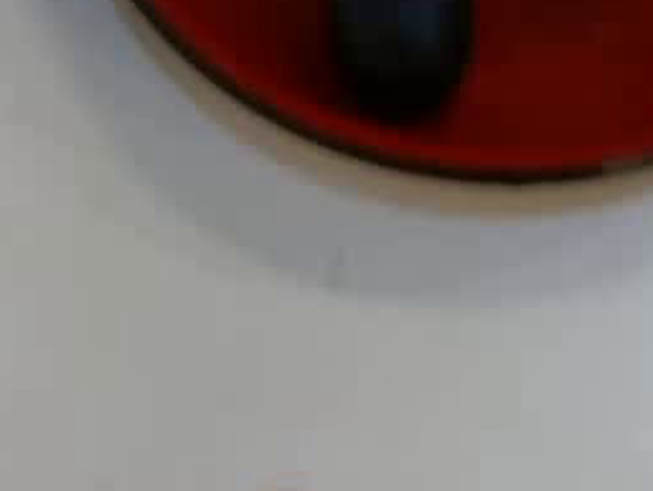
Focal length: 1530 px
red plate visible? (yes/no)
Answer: Yes
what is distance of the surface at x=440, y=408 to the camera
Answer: 0.391 m
